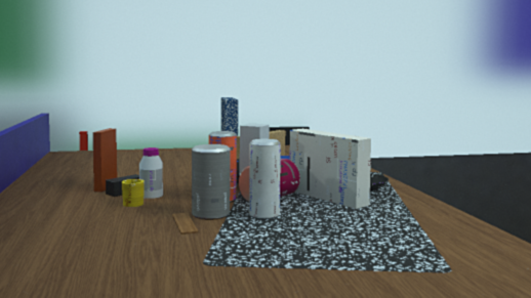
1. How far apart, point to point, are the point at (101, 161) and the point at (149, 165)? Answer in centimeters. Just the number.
11.7
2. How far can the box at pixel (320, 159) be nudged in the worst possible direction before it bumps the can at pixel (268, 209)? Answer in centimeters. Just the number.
13.2
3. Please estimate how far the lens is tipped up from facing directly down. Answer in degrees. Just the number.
81
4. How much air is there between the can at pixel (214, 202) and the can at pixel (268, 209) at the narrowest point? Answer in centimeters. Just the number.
3.5
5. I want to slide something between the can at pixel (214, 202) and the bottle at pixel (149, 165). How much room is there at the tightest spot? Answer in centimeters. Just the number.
13.7
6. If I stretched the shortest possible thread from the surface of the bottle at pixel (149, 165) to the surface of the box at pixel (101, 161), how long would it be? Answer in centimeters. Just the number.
8.6
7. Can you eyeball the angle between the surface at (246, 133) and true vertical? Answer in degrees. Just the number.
0
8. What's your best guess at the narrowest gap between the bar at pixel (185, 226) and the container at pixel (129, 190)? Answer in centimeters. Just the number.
9.3
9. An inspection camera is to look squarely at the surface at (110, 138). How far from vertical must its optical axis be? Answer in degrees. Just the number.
90
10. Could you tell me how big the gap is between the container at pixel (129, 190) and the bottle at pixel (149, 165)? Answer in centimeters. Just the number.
2.7
